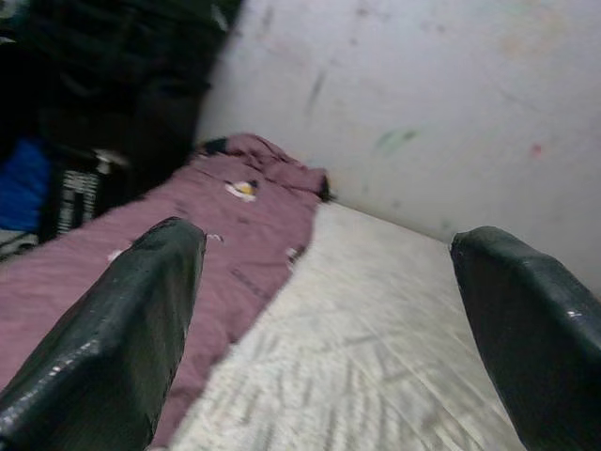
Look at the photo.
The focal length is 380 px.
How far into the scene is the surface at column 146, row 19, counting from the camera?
About 911 mm.
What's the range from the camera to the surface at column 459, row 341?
About 809 mm.
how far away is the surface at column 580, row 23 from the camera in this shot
About 1043 mm.
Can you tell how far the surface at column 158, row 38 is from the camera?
About 929 mm.
